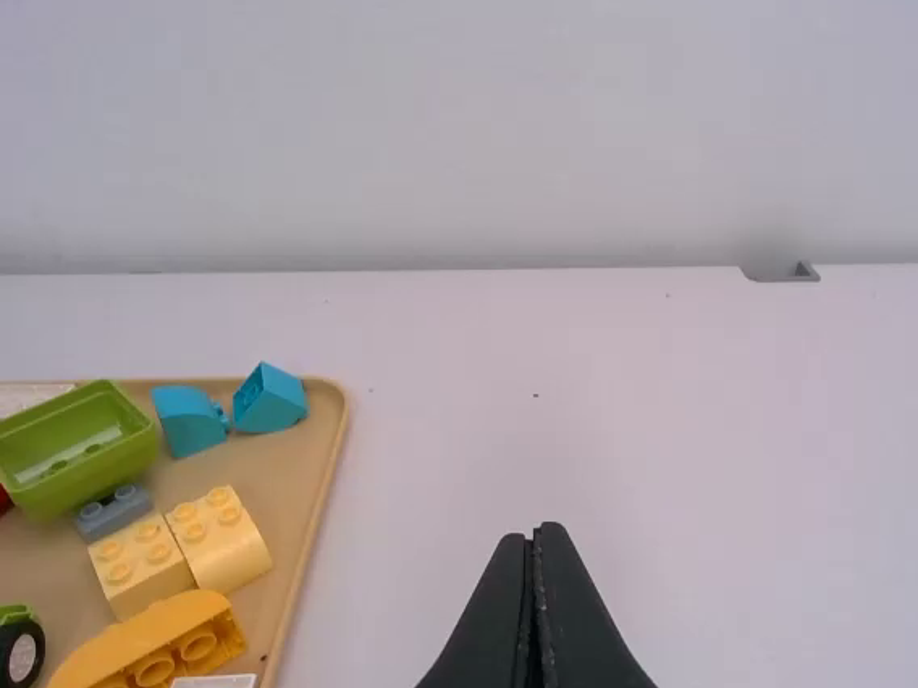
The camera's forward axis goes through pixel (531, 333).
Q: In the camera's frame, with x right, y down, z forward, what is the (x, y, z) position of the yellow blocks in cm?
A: (-14.5, 9.8, 29.4)
